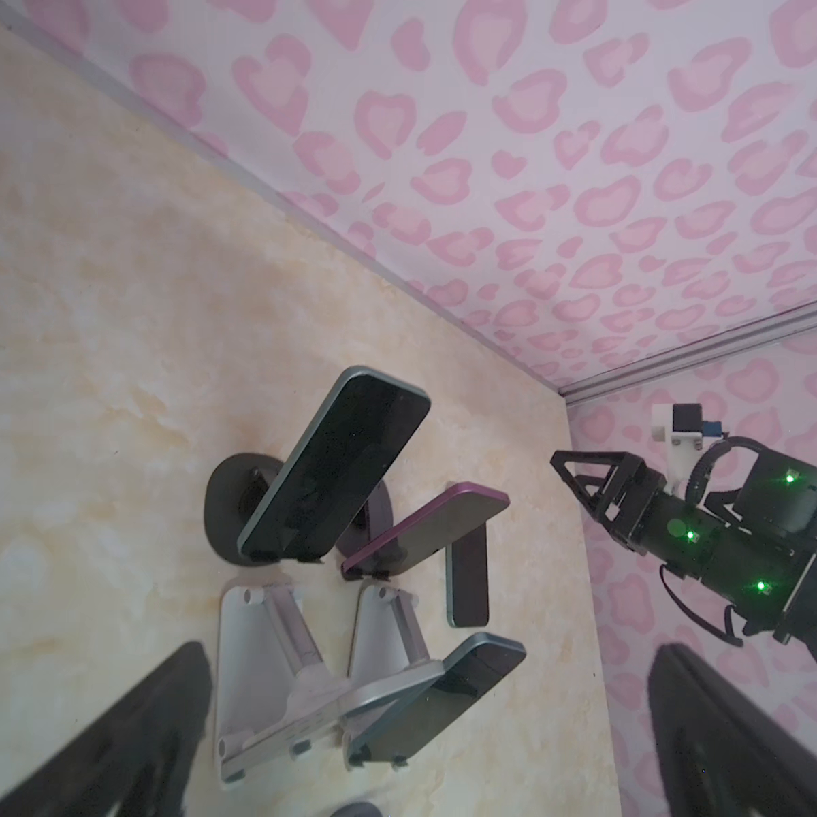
With the tall phone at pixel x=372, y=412 and the white folding stand at pixel x=271, y=696 compared, the object at the greater distance from the fingertips is the white folding stand.
The tall phone, as compared with the smaller stand at pixel x=239, y=483, is found further to the right in the image.
Vertical direction in the photo, the white folding stand at pixel x=271, y=696 to the smaller stand at pixel x=239, y=483: up.
